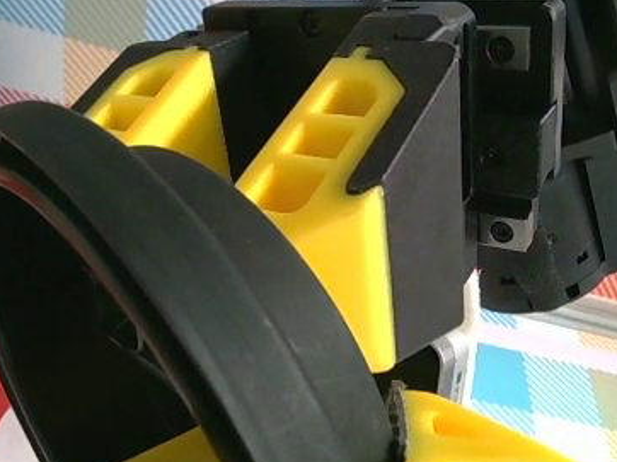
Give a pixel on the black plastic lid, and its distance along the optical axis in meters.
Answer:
(219,271), 0.063 meters

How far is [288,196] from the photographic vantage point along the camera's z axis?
0.349 feet

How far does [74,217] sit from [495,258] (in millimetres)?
192

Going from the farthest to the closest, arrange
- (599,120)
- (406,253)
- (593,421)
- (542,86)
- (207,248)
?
(593,421)
(599,120)
(542,86)
(406,253)
(207,248)

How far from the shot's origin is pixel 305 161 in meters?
0.107

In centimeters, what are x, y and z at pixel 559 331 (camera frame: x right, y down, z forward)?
(34.9, 13.9, 92.7)

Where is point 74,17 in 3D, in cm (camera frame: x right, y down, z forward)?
(-25.0, -22.8, 70.9)

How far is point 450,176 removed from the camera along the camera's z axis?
0.400ft

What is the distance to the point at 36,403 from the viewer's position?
13.2 centimetres

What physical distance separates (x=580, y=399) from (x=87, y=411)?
83.4 centimetres

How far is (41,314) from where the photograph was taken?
0.126 meters

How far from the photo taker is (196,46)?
146 millimetres

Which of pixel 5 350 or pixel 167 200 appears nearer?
pixel 167 200

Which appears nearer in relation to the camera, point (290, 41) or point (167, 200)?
point (167, 200)

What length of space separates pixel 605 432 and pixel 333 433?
2.869 feet

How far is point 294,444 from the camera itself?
6.0 cm

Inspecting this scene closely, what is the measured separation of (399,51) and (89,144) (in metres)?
0.066

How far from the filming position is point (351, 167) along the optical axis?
103 mm
